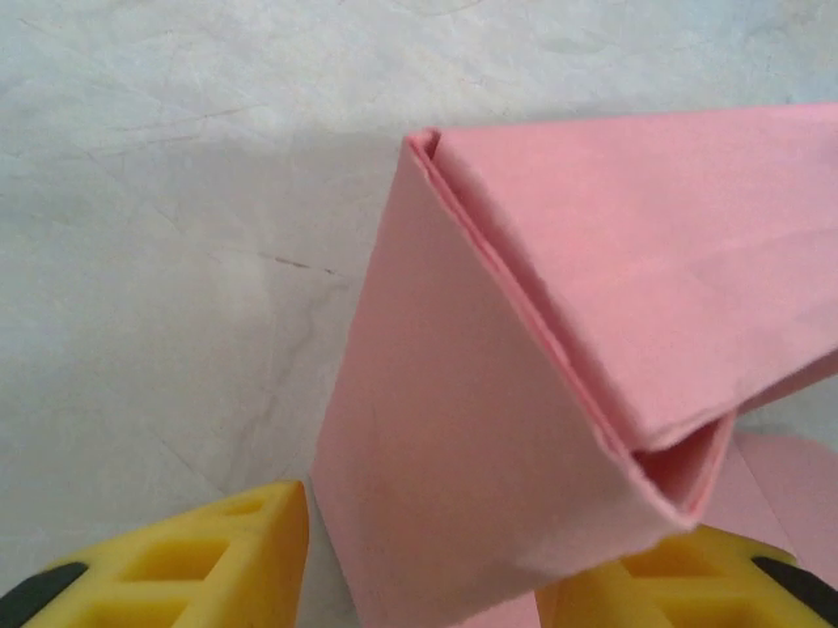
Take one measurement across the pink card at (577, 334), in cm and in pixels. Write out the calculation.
Actual span ≈ 5.1 cm
Endpoints: (564, 124), (592, 565)
Span in pixels = √((592 − 564)² + (565 − 124)²) = 442 px
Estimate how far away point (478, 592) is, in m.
0.07
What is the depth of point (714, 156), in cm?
7.4
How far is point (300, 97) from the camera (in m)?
0.18
